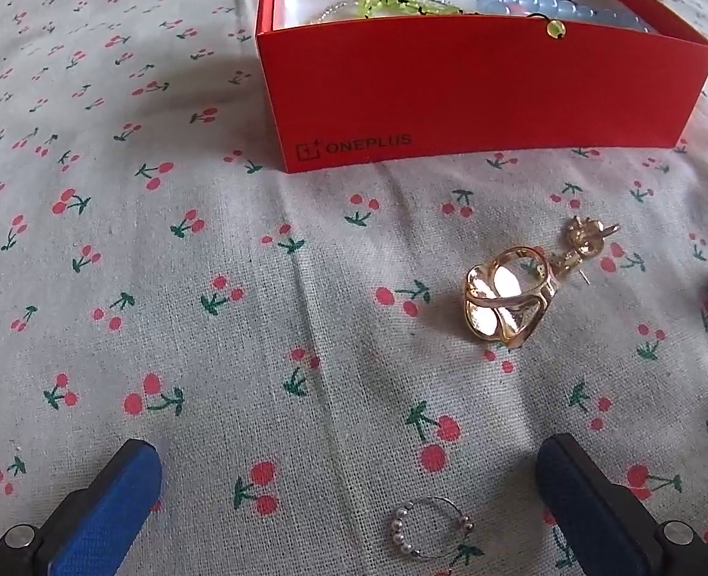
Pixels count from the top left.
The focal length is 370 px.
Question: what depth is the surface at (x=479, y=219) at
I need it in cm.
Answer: 14.2 centimeters

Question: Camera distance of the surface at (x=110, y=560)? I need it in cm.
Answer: 6.9 centimeters

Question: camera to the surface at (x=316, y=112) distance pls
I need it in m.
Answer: 0.137 meters

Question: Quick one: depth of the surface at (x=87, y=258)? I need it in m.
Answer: 0.132 meters

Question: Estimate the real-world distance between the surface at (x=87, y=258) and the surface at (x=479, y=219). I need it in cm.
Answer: 13.4 centimeters

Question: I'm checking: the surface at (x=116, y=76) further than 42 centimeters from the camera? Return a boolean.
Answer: false

